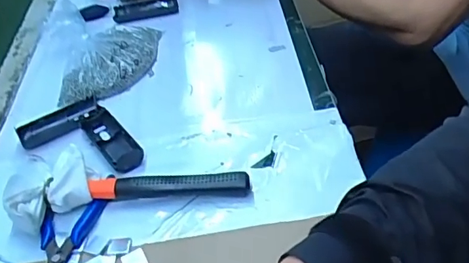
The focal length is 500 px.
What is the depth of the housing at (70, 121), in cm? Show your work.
Edges: (17, 127), (143, 157)
True span ≈ 14.7 cm
Span in pixels = √((143 - 17)² + (157 - 127)²) = 130 px
Distance from the camera = focal length × true span / span in pixels = 500 × 14.7 / 130 = 56.5 cm
